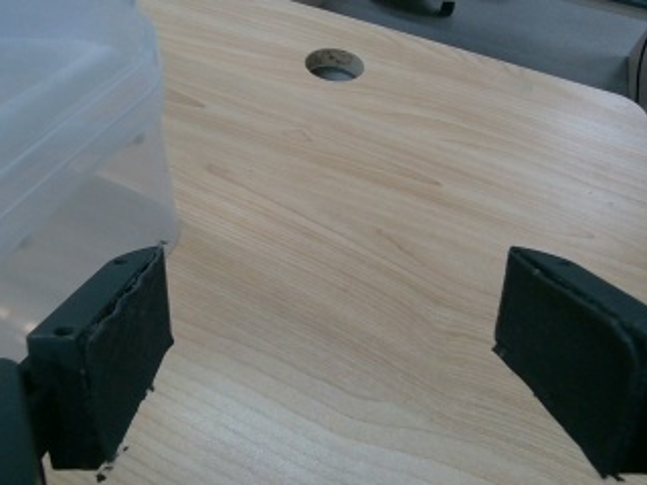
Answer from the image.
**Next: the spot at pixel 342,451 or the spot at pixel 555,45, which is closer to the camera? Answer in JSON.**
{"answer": "spot at pixel 342,451"}

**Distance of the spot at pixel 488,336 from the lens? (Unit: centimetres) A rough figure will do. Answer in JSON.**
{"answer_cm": 23}

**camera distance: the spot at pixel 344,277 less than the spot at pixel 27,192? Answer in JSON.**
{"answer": false}

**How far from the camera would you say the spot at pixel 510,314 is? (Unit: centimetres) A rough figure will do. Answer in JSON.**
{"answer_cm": 10}

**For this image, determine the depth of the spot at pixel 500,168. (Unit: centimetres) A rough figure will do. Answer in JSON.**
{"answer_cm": 31}

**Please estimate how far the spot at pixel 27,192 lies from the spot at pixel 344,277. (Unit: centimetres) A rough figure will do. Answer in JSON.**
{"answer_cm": 16}

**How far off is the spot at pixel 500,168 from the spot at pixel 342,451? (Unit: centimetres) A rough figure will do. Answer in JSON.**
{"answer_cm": 22}

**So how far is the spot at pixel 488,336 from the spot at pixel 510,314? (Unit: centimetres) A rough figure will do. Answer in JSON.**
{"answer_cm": 14}

